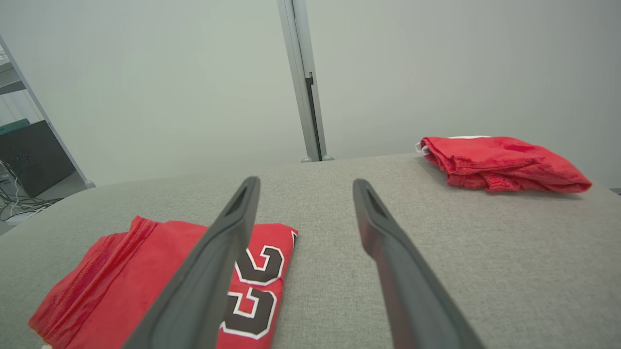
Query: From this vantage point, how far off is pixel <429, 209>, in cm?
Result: 28.8 cm
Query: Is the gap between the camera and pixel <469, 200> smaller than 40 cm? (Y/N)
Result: Y
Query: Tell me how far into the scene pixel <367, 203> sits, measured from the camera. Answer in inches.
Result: 3.6 in
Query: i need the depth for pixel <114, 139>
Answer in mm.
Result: 886 mm
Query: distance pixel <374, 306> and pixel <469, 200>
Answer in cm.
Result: 18.8 cm
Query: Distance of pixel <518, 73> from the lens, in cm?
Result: 59.4 cm
